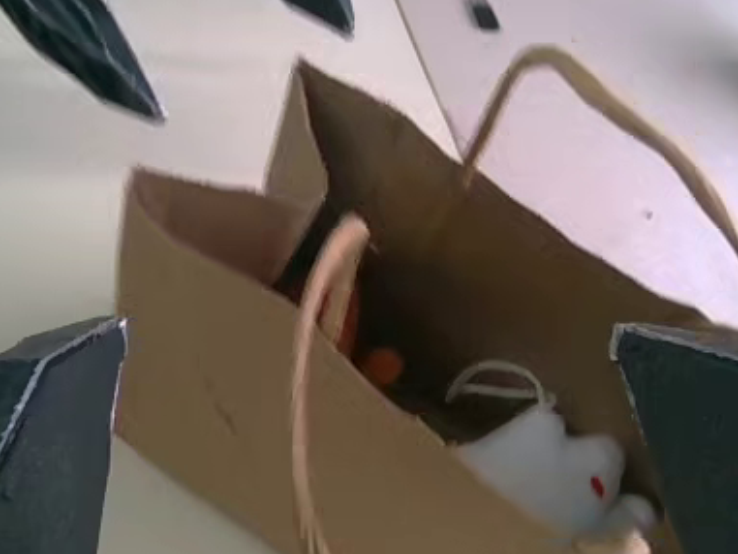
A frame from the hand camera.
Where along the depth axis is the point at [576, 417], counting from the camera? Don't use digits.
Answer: Two hundred seventy-eight millimetres
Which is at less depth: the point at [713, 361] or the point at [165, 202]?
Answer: The point at [713, 361]
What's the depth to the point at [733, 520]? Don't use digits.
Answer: Eighty-one millimetres
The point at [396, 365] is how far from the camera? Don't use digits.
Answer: Three hundred eight millimetres
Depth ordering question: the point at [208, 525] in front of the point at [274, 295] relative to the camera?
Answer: No
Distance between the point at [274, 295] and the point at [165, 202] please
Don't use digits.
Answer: Thirty-eight millimetres
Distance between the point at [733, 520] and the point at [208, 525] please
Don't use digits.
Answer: Two hundred thirty-one millimetres
